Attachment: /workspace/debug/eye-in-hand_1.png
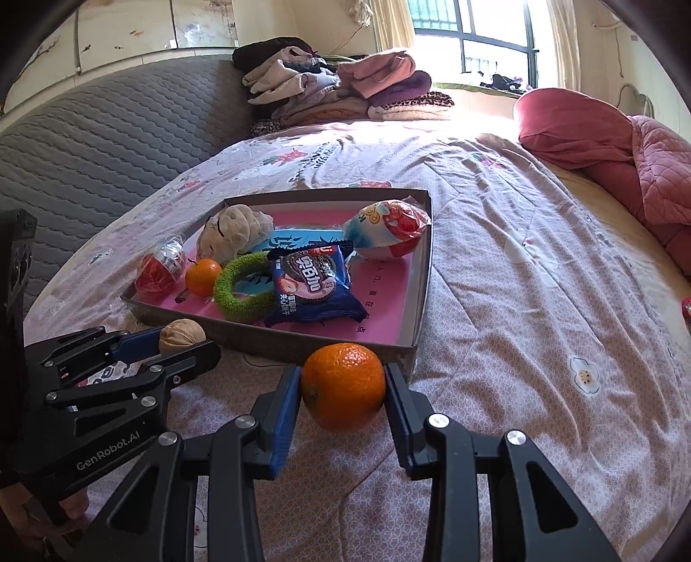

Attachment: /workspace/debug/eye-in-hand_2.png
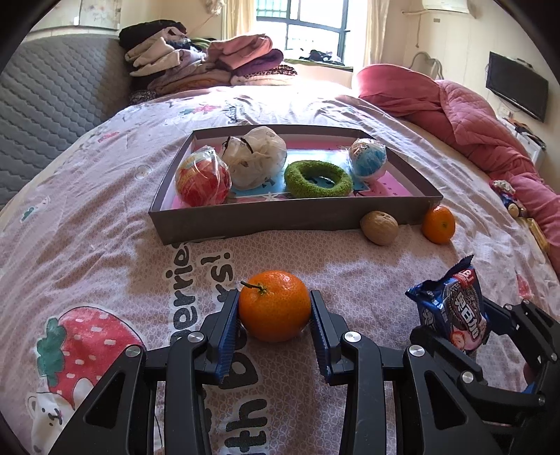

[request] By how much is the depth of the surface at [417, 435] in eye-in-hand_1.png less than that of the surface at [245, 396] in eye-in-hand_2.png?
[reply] 2.3 cm
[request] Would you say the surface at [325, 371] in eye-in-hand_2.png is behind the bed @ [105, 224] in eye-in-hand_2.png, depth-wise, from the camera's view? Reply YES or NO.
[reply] NO
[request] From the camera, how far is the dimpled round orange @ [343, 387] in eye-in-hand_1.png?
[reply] 9.5 cm
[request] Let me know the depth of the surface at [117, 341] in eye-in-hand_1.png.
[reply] 12.3 cm
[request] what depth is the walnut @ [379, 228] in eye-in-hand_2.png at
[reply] 16.5 cm
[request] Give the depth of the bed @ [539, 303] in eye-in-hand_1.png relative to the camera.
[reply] 16.7 cm
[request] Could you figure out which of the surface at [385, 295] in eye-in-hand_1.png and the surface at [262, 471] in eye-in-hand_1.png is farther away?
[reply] the surface at [385, 295] in eye-in-hand_1.png
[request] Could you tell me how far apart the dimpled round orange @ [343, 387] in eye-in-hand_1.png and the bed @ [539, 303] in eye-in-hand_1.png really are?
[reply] 17.3 cm
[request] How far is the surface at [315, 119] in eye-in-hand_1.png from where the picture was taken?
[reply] 102.3 cm
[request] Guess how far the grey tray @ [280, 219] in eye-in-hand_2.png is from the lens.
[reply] 17.4 cm
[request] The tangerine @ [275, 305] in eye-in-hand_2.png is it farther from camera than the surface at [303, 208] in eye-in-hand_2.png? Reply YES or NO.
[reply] NO
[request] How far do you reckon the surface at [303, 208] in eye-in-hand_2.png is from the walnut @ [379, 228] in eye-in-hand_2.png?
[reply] 6.6 cm
